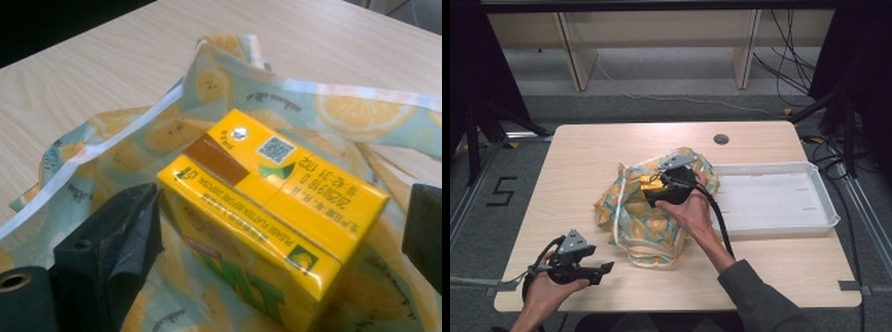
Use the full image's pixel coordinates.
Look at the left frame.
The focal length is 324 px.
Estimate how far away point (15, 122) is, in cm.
27.1
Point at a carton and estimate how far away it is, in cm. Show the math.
Pixel: (257, 222)
Opposite edges: (169, 166), (345, 266)
Apparent size = sqrt((345 - 169)^2 + (266 - 166)^2) = 202 px
True size ≈ 6.4 cm
Distance from the camera = focal length * true size / apparent size = 324 * 6.4 / 202 = 10.3 cm
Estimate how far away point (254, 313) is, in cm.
12.8
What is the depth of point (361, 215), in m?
0.094
